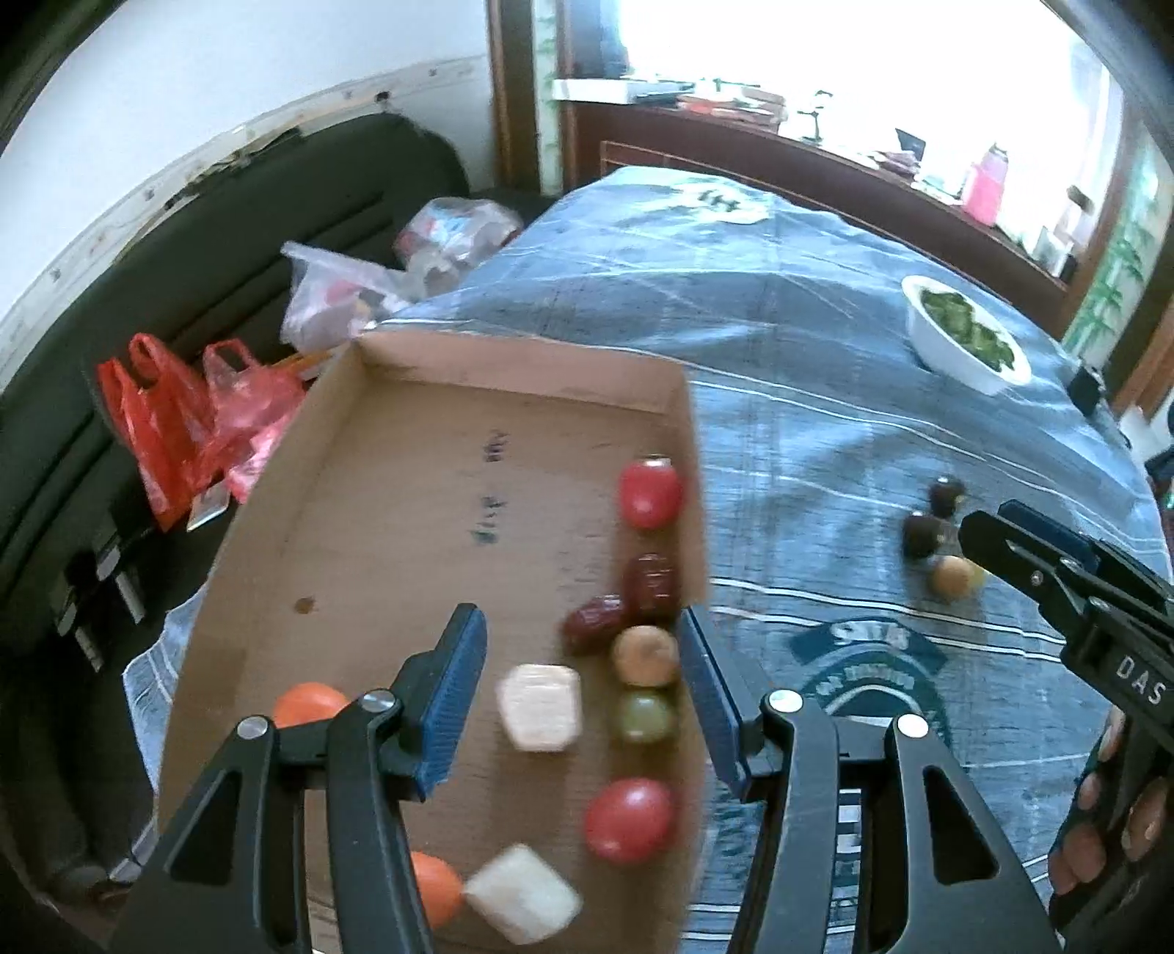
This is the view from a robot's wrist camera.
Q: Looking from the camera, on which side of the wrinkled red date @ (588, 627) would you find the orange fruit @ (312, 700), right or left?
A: left
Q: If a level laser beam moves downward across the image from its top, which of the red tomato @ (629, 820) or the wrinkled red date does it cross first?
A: the wrinkled red date
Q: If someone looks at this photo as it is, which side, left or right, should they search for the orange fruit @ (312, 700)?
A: left
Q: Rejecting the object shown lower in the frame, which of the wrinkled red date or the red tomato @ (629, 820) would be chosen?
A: the wrinkled red date
